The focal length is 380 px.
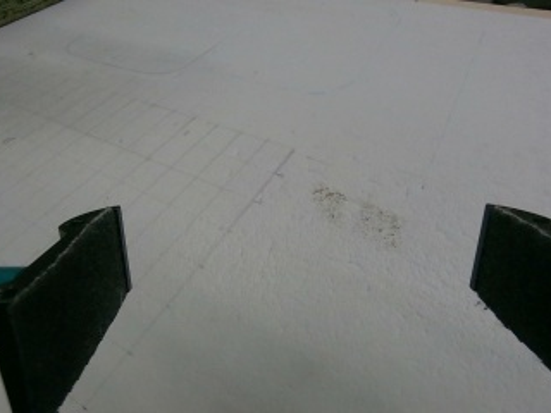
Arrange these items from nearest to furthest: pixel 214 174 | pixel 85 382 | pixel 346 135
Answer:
pixel 85 382 < pixel 214 174 < pixel 346 135

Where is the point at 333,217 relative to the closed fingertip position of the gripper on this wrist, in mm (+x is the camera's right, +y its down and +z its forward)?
(25, -1, 80)

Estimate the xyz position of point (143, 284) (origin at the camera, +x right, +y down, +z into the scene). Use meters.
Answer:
(-0.061, 0.036, 0.170)

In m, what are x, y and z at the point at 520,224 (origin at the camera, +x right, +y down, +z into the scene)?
(0.050, 0.004, 0.079)

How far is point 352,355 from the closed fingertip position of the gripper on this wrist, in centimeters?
6.7

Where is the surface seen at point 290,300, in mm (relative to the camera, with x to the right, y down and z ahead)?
(6, 41, 163)

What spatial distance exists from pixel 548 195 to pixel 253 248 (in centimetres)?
15.5

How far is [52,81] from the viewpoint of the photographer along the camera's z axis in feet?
1.004

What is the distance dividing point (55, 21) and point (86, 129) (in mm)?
236

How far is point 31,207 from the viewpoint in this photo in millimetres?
207

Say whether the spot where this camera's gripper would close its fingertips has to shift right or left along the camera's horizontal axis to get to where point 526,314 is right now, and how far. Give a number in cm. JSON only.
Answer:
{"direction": "right", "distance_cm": 4.8}

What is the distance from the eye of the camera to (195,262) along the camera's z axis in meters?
0.177

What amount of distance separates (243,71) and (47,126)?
0.153 meters

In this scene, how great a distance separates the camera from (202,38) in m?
0.347

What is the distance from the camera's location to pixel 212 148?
9.25 inches

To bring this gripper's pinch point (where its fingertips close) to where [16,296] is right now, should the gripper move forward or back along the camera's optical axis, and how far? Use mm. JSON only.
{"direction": "back", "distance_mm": 60}

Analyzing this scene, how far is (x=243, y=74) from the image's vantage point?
0.297m

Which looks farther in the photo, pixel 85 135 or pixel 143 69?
pixel 143 69

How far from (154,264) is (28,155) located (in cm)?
13.6

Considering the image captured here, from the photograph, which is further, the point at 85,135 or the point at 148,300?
the point at 85,135

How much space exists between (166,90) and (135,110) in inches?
1.27

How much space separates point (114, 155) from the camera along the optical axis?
9.25 inches

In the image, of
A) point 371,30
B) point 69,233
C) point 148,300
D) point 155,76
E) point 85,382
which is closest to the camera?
point 69,233

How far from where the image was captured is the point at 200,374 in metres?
0.143

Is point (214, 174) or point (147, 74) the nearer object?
point (214, 174)

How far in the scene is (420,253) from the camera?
0.177 meters

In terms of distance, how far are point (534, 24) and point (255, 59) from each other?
0.800 ft
